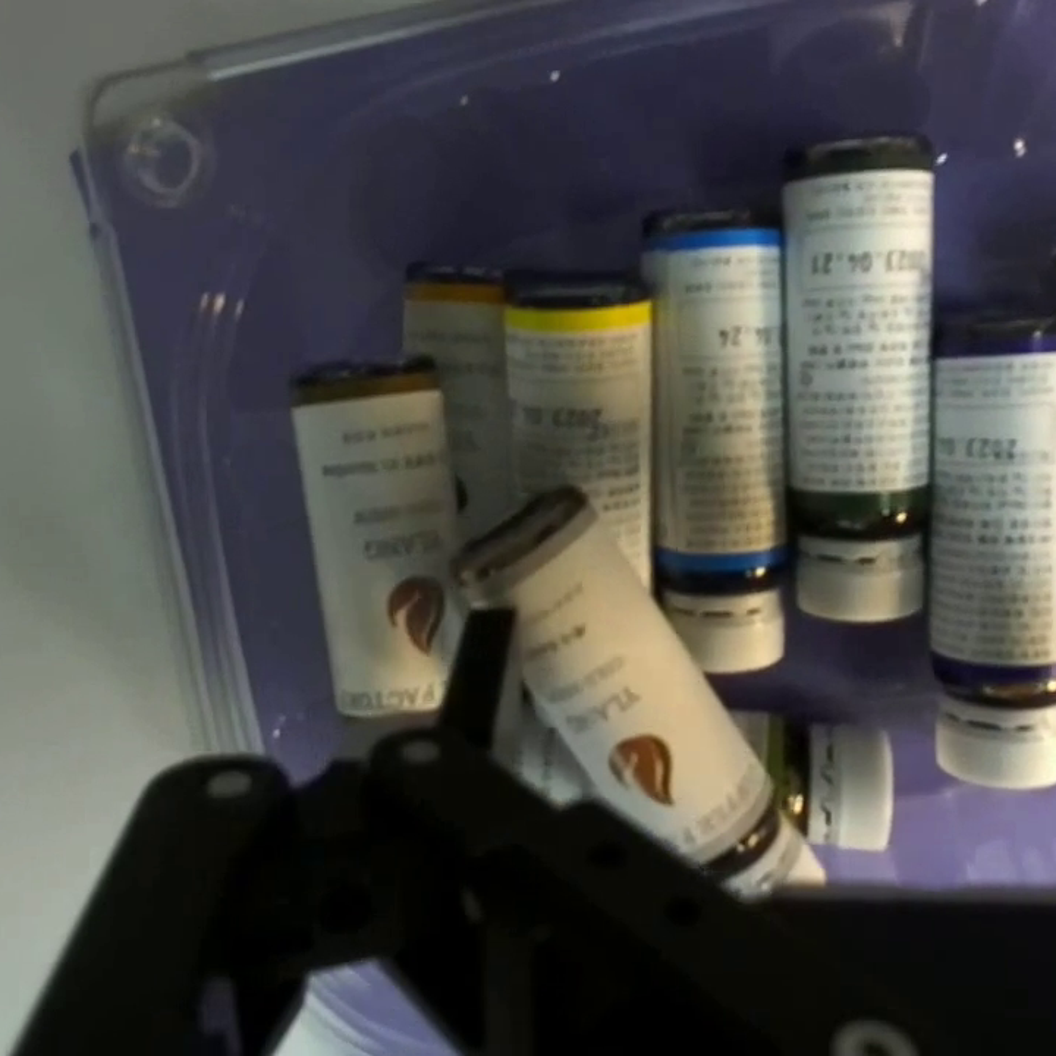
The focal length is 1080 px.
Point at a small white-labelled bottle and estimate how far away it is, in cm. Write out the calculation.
Position in the image: (628, 701)
Edge pixels: (568, 749), (695, 665)
Apparent size = sqrt((695 - 568)^2 + (749 - 665)^2) = 152 px
Physical size: about 2.3 cm
Distance from the camera = focal length * physical size / apparent size = 1080 * 2.3 / 152 = 16.3 cm
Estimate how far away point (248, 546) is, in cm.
22.1
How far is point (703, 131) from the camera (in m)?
0.193
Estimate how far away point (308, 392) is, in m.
0.165
